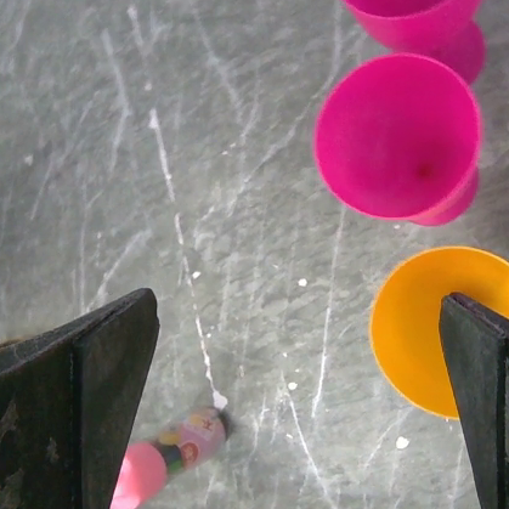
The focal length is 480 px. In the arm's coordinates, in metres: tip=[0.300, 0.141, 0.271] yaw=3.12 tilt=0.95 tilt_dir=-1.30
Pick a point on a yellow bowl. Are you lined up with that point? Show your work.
Yellow bowl: pixel (408, 301)
Going straight down, the gripper lands at: (380, 279)
Error right in the image ≈ 0.009 m
Error up in the image ≈ -0.013 m
Image right, in the arm's axes = (cos(yaw), sin(yaw)) = (cos(3.12), sin(3.12)) = (-1.000, 0.022)
Image up, in the arm's axes = (-sin(yaw), cos(yaw)) = (-0.022, -1.000)
Move = error right × image right + error up × image up = 0.009 × (-1.000, 0.022) + (-0.013) × (-0.022, -1.000) = (-0.009, 0.013) m
Goal = tip + move = (0.300, 0.141) + (-0.009, 0.013) = (0.291, 0.154) m
Length of the move = √((-0.009)² + 0.013²) = 0.016 m
Lined up (within 0.02 m)? 0.016 < 0.02, so yes
